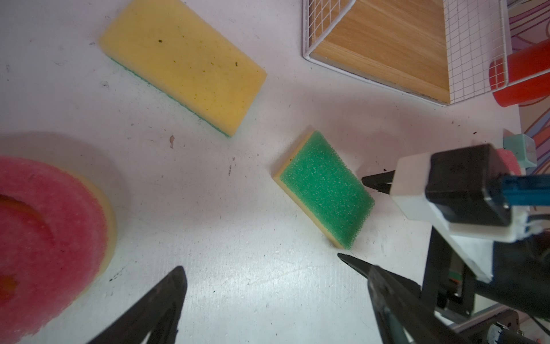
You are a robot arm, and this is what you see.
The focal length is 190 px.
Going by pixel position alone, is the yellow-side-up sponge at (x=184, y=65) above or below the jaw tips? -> above
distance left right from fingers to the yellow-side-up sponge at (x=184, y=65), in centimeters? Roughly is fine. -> left by 8
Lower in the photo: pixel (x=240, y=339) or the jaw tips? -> pixel (x=240, y=339)
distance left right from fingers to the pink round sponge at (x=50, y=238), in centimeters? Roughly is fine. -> left by 13
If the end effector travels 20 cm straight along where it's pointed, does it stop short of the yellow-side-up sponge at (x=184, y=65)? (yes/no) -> no
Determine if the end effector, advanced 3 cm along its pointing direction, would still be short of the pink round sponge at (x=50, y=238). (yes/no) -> no
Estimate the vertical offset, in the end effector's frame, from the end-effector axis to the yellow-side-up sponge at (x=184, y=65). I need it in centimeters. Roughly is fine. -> up by 9
